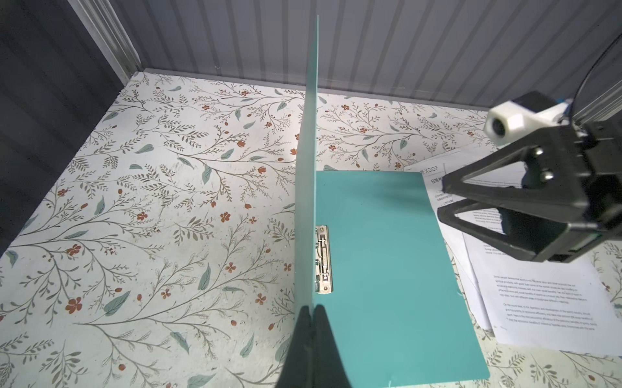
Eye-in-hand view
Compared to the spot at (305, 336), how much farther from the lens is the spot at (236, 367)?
~19.1 centimetres
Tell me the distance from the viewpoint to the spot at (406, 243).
~36.4 centimetres
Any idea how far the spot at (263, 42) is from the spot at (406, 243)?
~49.8 centimetres
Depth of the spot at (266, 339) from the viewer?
~28.1 centimetres
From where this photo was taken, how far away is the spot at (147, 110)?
~45.4 centimetres
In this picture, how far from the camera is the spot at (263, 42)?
~49.5 centimetres
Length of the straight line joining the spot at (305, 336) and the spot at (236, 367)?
~26.0 centimetres
